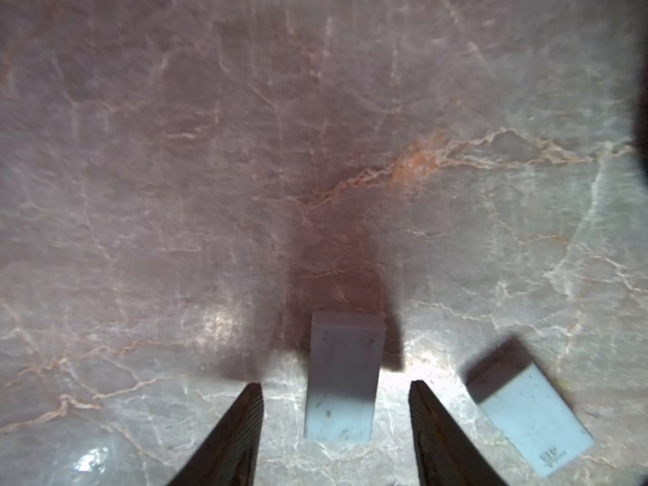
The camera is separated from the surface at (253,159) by 3.4 inches.
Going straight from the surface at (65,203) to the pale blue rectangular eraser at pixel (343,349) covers 4.0 inches.
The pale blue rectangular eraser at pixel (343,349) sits 3.6 inches from the camera.
